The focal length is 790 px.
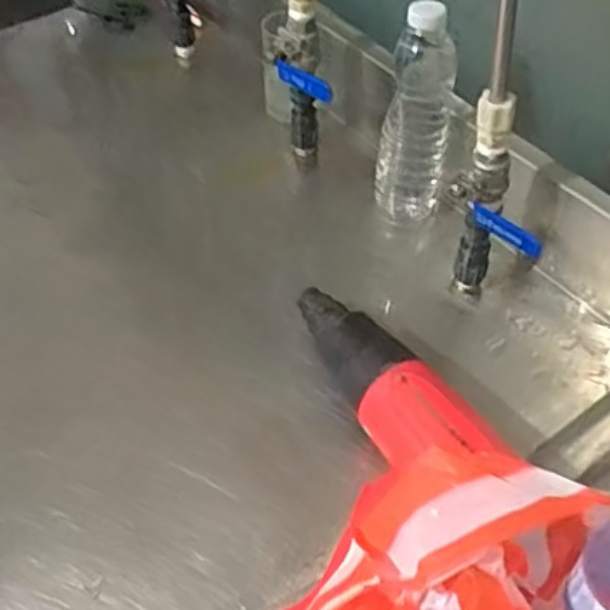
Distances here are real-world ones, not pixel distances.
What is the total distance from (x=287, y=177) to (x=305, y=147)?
0.121 metres

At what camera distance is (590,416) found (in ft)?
2.069

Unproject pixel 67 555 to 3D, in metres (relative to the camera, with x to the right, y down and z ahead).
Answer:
(-0.173, 0.182, 0.582)

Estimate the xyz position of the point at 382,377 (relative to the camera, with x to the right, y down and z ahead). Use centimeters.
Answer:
(5.6, 5.3, 58.1)

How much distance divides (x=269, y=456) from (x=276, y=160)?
0.442 m

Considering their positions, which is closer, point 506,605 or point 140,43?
point 506,605

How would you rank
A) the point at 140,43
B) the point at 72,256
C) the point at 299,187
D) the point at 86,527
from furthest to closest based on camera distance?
the point at 140,43 → the point at 299,187 → the point at 72,256 → the point at 86,527

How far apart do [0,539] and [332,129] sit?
54.3 centimetres

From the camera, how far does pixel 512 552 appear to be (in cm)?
45.2

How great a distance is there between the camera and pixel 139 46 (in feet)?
3.468

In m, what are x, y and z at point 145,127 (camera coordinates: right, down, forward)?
(-0.211, -0.233, 1.042)

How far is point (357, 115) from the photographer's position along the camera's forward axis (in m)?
0.886

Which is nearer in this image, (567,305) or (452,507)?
(452,507)

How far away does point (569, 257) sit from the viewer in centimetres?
70.5

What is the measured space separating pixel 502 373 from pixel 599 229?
146 millimetres

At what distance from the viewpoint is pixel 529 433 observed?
62.0 cm

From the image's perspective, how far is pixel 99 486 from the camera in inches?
24.64

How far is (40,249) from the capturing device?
752 millimetres

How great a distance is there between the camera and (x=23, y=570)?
57.5cm

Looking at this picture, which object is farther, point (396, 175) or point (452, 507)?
point (396, 175)

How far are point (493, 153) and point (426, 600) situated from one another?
0.330m

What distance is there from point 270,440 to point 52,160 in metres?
0.535

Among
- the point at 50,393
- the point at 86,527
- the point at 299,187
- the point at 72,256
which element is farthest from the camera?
the point at 299,187
